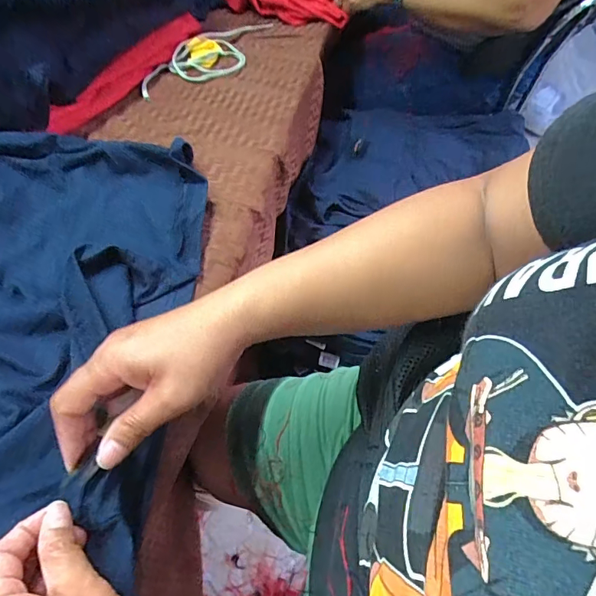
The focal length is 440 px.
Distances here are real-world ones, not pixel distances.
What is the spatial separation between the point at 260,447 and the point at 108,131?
0.440m

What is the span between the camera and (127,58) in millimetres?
658

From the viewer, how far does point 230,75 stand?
2.168ft

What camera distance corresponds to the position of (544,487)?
0.142 metres

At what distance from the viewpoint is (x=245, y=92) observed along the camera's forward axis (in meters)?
0.633

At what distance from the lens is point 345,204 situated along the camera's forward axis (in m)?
0.673

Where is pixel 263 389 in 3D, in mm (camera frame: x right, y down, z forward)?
(-41, 107, 511)

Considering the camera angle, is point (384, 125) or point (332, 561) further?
point (384, 125)

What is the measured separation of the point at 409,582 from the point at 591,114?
237mm

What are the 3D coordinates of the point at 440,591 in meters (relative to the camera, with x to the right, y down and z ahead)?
(0.060, 0.125, 0.186)

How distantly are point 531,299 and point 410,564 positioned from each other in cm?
13.5

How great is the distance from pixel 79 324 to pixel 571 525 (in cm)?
32.5

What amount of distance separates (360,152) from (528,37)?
35.2 centimetres

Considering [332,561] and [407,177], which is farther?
[407,177]

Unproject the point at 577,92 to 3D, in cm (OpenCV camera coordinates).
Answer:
(95.8, -70.4, 149.4)

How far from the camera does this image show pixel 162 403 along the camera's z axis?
24.7cm

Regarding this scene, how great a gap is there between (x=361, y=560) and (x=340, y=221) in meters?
0.483

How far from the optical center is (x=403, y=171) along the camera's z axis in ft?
2.486

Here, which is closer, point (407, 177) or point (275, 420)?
point (275, 420)

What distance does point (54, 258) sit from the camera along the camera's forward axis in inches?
15.43

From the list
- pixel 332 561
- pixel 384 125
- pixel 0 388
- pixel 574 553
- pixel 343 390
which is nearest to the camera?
pixel 574 553

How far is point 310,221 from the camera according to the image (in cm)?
63.6

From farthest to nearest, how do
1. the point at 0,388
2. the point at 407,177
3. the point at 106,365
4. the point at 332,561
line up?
the point at 407,177
the point at 0,388
the point at 332,561
the point at 106,365
